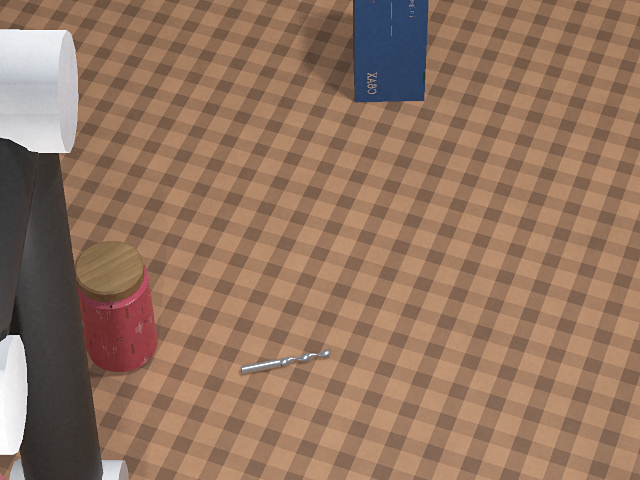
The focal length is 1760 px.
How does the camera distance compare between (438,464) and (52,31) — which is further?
(438,464)

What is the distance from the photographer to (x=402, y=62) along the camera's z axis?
1858 millimetres

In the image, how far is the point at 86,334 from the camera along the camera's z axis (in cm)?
165.1

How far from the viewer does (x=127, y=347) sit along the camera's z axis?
1.646 meters

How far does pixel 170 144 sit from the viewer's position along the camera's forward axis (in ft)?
6.132

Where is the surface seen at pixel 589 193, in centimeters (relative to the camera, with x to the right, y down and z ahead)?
(27.9, -4.8, 181.6)

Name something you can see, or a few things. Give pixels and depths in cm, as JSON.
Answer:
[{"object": "jar", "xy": [116, 306], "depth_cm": 159.8}]

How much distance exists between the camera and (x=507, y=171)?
1.837 metres

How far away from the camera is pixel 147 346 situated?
1666 mm

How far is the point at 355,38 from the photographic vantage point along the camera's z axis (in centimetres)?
183.0

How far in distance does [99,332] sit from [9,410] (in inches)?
17.92

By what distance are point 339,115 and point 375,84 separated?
51 mm

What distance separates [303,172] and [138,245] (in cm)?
19.3

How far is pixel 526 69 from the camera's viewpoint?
1.932m

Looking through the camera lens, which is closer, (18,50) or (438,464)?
(18,50)

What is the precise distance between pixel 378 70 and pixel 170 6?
28.5cm

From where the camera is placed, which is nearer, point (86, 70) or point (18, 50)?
point (18, 50)

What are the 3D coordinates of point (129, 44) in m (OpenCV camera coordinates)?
(-0.213, -0.219, 1.967)
